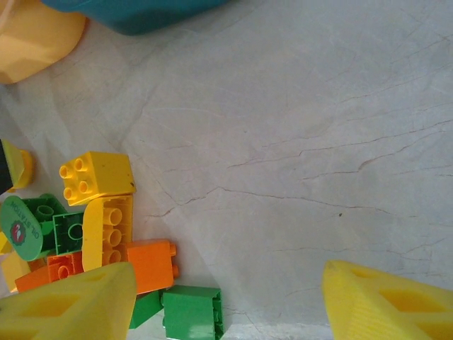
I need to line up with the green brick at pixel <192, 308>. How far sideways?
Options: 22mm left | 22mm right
22mm left
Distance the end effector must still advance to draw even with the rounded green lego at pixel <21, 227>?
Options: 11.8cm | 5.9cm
11.8cm
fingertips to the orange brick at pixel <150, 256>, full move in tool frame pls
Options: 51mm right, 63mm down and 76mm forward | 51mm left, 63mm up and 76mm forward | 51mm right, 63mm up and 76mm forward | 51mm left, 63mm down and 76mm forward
51mm left, 63mm down and 76mm forward
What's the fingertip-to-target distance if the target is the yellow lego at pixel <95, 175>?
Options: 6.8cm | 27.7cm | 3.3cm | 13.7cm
13.7cm
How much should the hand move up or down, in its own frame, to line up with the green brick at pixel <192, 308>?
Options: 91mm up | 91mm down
91mm down
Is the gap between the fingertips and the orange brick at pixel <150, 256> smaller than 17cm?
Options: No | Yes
Yes
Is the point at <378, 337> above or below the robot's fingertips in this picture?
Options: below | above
below
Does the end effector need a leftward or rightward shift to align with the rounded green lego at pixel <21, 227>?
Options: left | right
left
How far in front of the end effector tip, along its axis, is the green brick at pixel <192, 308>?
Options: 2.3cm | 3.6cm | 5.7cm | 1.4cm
5.7cm
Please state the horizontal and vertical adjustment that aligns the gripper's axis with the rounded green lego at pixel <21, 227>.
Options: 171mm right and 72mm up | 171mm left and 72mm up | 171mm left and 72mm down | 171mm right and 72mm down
171mm left and 72mm down
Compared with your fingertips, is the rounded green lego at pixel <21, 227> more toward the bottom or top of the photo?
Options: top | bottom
top
